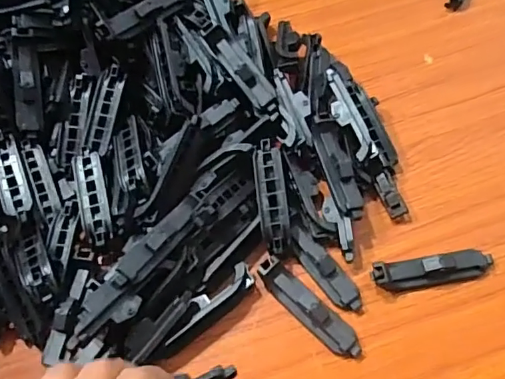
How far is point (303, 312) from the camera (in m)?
0.292
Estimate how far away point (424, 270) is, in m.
0.299
